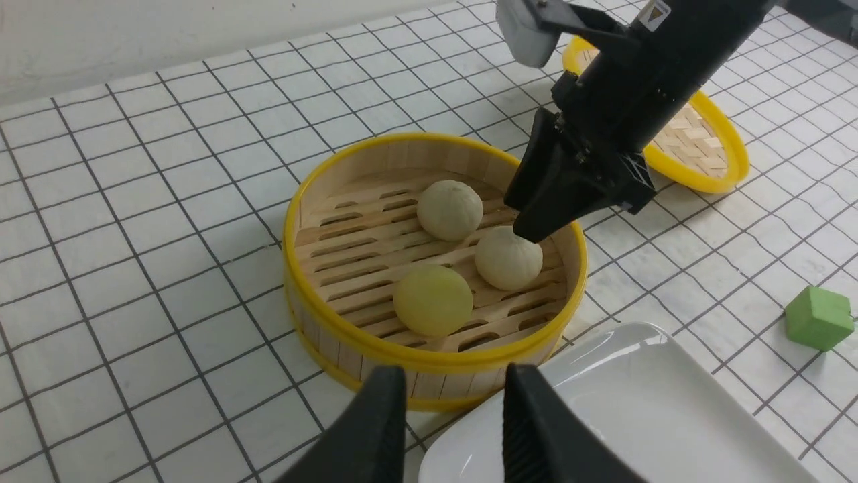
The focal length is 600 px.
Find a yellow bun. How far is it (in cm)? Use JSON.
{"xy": [433, 299], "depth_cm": 41.3}
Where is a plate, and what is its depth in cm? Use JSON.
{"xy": [627, 378], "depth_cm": 45.4}
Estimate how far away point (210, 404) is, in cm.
40.7
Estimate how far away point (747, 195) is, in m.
0.625
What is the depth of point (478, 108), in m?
0.659
